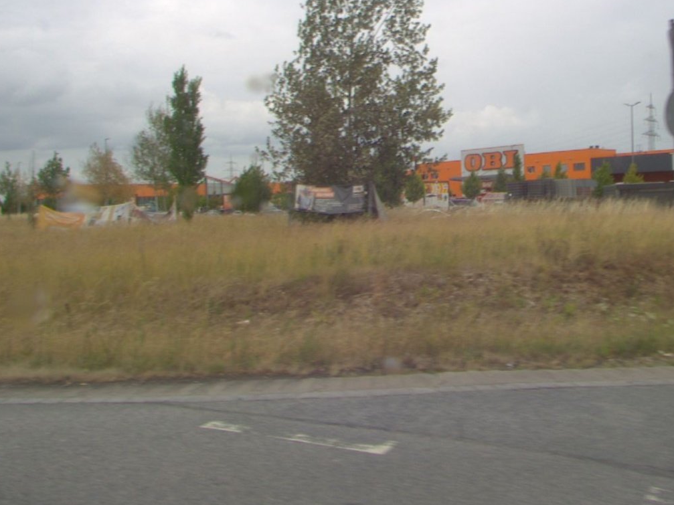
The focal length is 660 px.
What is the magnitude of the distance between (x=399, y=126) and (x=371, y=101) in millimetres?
3018

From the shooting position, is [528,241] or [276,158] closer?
[528,241]

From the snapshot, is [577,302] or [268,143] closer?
[577,302]

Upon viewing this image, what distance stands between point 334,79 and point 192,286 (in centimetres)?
1372

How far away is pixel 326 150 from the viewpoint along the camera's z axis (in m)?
21.9

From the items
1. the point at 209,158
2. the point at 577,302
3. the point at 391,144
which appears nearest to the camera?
the point at 577,302

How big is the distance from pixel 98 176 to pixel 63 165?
7.12m

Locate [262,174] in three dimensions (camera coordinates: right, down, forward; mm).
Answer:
(-5599, -5749, 51260)

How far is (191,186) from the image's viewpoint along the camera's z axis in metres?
28.8

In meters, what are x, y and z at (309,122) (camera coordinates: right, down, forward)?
(-0.90, -4.24, 22.36)

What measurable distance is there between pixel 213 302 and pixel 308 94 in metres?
12.7

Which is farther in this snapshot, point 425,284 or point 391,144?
point 391,144

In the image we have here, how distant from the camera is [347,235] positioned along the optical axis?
1291 cm

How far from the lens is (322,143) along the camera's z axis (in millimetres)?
22069

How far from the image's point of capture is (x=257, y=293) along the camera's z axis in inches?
411

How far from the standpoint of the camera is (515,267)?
1081 cm

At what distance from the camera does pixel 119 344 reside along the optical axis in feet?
26.9

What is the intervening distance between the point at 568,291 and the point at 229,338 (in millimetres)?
5273

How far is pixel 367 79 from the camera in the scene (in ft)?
78.2

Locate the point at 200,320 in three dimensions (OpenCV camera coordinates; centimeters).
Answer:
(-190, 91, 965)

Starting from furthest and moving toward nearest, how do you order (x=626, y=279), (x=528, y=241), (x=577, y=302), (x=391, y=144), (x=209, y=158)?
(x=209, y=158), (x=391, y=144), (x=528, y=241), (x=626, y=279), (x=577, y=302)

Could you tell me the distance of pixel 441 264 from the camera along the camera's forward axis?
10.8 m

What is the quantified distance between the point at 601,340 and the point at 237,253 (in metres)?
6.91
